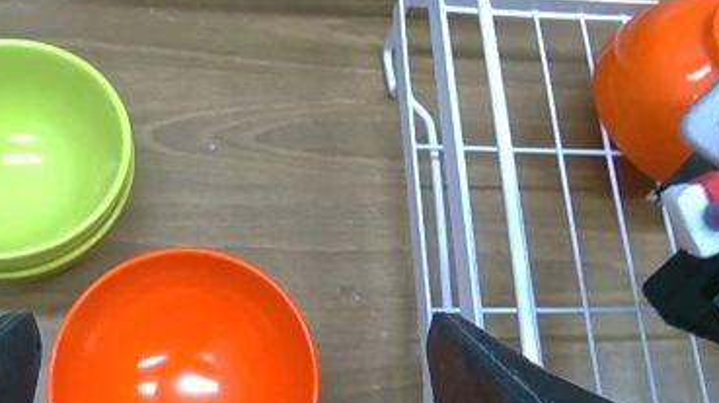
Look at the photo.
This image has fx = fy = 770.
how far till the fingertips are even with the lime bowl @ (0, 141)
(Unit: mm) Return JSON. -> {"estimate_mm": 188}
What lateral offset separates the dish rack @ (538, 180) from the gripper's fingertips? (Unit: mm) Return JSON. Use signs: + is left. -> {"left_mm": -163}
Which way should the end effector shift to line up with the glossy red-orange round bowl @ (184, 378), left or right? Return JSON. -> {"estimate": "left"}
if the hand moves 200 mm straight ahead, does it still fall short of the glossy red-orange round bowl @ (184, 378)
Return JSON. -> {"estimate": false}
